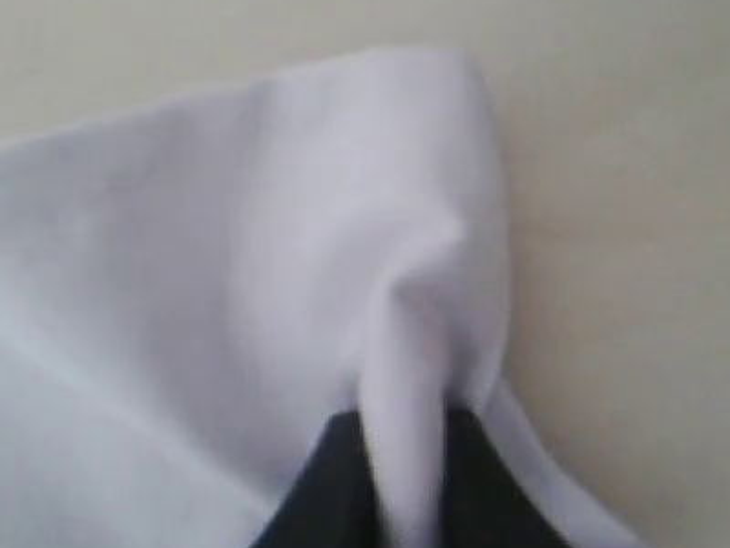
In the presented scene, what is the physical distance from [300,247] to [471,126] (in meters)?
0.032

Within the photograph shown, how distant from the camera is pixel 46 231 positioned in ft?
0.463

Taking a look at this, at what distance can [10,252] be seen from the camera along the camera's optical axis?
0.461 feet

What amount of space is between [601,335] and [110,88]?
8.3cm

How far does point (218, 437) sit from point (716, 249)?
79 mm

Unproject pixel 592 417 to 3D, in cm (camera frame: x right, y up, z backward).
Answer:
(3.3, -2.1, -13.0)

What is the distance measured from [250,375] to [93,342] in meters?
0.024

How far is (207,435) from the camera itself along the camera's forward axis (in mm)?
138

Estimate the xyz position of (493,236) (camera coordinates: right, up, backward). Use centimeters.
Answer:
(1.9, 0.6, -13.2)

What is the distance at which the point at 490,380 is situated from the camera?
0.427 feet

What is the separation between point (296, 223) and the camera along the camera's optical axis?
0.138 m

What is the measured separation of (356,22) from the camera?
0.442 feet

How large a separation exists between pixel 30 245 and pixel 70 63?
0.094 feet

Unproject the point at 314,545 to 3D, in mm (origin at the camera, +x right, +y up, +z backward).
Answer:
(-5, -25, -85)

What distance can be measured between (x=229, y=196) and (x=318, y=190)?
0.015 m

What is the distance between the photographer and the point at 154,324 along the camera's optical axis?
0.460ft

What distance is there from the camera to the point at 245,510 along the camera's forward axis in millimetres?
136

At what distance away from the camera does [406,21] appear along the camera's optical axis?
134 millimetres
